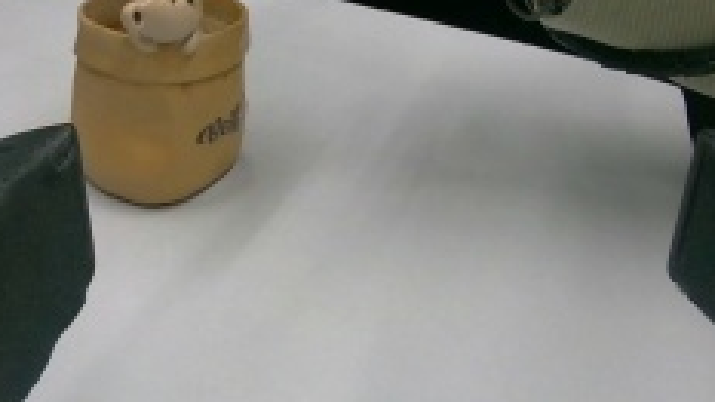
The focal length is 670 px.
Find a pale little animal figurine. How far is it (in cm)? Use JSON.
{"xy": [164, 7], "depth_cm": 25.0}
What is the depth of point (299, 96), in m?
0.42
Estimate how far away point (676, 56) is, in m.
0.30
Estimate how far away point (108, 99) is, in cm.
28.0
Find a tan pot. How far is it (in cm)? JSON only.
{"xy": [161, 102], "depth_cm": 27.8}
